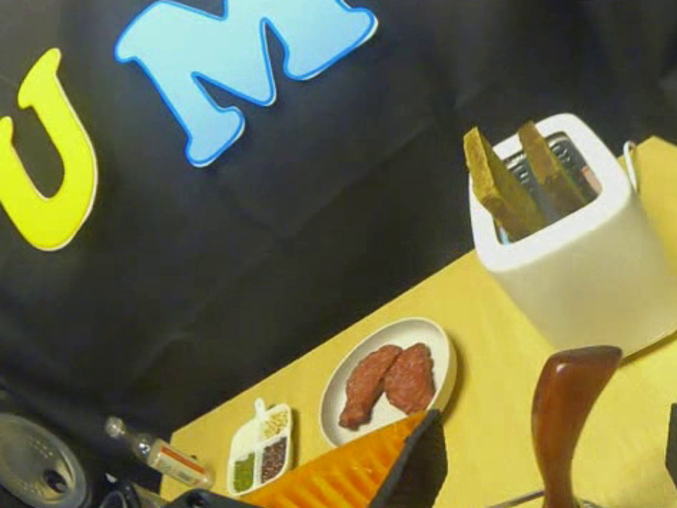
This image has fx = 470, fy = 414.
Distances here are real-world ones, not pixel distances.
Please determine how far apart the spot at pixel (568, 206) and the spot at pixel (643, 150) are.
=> Approx. 38.7 cm
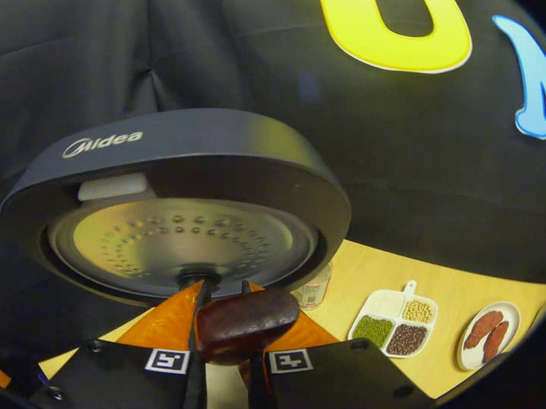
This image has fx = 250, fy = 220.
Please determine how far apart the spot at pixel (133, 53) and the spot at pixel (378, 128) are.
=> Approx. 77.9 cm
